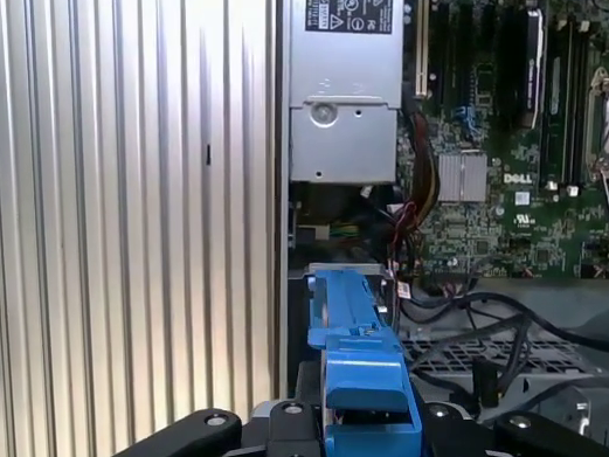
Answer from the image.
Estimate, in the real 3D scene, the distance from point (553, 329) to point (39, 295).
around 51.2 cm
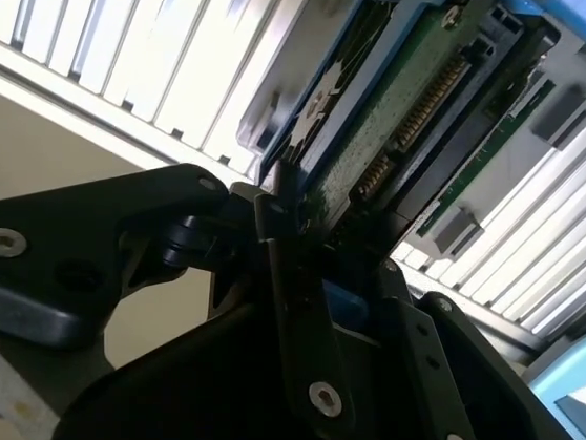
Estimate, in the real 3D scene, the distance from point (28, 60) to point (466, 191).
around 34.0 cm
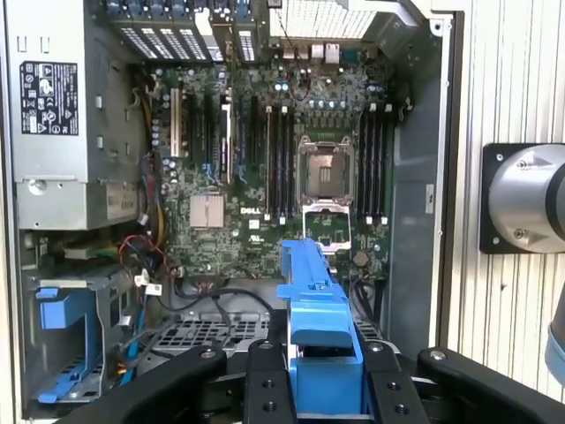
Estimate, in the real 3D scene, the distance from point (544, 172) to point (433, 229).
around 21.1 cm
